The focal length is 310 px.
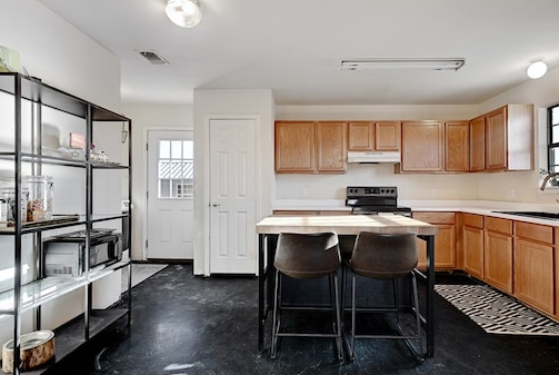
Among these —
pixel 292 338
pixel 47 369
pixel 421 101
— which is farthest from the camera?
pixel 421 101

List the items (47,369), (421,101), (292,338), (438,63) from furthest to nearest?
(421,101)
(438,63)
(292,338)
(47,369)

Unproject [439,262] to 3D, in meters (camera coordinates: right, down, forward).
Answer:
(2.11, 0.98, 4.03)

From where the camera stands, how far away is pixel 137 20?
2.42 meters

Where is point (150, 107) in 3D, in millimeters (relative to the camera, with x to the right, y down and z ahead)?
(-1967, -1230, 4899)

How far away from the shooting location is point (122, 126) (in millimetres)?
3853

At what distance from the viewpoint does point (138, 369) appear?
6.87 feet

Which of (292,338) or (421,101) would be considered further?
(421,101)

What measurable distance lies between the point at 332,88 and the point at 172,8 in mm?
2327

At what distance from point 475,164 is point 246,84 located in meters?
3.27

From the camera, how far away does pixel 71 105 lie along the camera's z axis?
2.33 metres

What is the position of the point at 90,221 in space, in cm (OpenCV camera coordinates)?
(-131, 24, 226)

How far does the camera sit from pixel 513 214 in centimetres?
324

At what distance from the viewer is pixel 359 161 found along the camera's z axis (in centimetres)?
441

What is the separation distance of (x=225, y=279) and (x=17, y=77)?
2983 millimetres

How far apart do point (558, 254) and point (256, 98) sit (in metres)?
3.51

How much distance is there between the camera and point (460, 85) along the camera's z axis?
3.75 m

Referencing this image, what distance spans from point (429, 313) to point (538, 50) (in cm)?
262

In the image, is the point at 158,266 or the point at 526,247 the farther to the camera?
the point at 158,266

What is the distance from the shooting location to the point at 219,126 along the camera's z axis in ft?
13.5

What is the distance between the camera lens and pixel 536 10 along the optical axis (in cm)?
212

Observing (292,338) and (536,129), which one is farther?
(536,129)

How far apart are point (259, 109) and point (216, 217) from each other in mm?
1516
